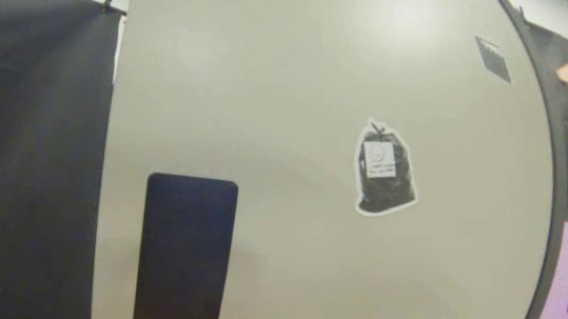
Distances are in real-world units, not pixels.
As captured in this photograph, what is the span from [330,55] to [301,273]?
0.12 metres

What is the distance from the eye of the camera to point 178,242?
0.10 meters

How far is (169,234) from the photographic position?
0.343ft

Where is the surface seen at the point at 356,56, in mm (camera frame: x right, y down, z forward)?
(43, -63, 172)

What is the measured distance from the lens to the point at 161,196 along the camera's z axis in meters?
0.11

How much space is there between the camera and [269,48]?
171mm

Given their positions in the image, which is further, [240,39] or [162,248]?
[240,39]

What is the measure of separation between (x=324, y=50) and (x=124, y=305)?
18.2 centimetres

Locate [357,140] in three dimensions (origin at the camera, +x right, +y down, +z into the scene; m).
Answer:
(0.037, -0.012, 0.163)

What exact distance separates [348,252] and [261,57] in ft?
0.38

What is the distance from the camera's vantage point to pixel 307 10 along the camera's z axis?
182 mm

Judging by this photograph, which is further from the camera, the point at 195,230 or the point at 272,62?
the point at 272,62

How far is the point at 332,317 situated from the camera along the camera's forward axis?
5.75 inches

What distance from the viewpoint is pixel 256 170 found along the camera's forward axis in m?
0.16

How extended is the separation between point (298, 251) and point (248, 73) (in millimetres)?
101

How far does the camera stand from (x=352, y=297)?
0.491ft

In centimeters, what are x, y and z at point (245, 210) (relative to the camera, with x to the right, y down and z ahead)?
(-1.8, 2.6, 15.3)

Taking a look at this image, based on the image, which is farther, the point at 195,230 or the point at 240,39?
the point at 240,39

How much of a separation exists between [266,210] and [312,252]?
0.03 m

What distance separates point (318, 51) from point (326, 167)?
2.77 inches

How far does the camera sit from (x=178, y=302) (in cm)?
10.2
